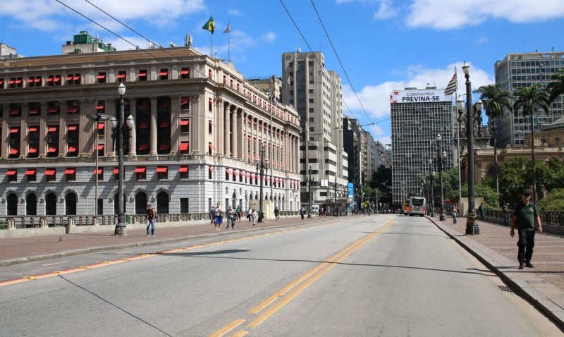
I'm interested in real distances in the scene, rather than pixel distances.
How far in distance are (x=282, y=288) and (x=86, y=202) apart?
71062 millimetres

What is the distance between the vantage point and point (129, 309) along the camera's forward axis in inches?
313

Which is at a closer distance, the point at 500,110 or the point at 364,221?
the point at 364,221

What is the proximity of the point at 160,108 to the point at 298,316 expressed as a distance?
70670mm

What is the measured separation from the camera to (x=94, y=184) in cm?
7438

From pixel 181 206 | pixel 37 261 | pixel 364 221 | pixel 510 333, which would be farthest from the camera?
pixel 181 206

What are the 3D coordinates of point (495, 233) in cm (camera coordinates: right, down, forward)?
(1250, 378, 2989)

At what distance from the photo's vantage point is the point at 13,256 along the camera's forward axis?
53.0 ft

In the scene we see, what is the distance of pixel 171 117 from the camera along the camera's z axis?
7369 cm

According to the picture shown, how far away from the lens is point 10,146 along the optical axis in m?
78.6

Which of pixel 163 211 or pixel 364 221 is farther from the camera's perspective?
pixel 163 211

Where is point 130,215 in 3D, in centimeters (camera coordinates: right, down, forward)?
(-1279, 395, 4294)

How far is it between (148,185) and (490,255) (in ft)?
206

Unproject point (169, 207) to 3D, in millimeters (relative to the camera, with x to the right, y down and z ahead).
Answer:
(-15981, 5561, 72500)

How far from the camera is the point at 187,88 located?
72750mm

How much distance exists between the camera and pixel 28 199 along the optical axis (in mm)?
77312

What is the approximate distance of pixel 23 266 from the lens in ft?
47.1

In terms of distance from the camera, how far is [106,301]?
8672 millimetres

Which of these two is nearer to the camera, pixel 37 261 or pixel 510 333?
pixel 510 333

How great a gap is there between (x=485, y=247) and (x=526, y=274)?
25.5 ft

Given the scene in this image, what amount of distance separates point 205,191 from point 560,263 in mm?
60633

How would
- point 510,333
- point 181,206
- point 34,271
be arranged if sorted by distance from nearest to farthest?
point 510,333 < point 34,271 < point 181,206

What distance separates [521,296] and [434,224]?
41951 millimetres
